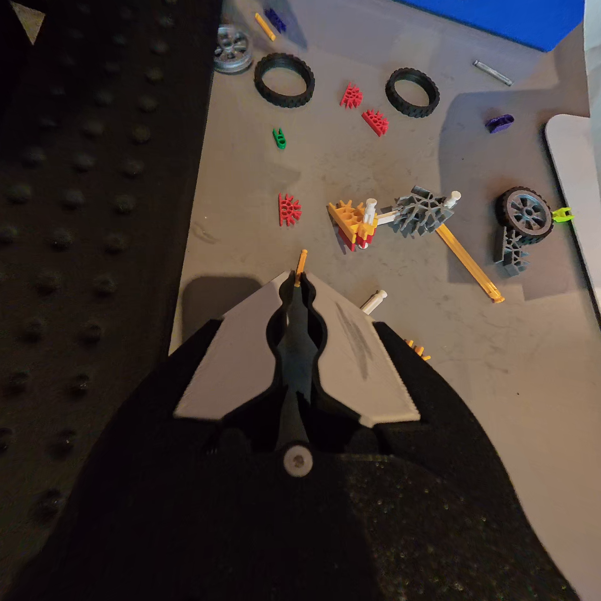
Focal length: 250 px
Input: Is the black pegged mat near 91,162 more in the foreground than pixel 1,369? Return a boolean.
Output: false
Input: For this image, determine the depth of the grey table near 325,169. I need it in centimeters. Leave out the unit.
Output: 18.1
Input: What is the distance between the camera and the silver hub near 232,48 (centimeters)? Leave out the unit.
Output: 18.6
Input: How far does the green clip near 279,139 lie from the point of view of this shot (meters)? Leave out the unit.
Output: 0.177
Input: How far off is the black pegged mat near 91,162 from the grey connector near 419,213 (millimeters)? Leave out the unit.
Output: 189
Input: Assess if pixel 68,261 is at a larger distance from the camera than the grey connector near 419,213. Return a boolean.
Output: false
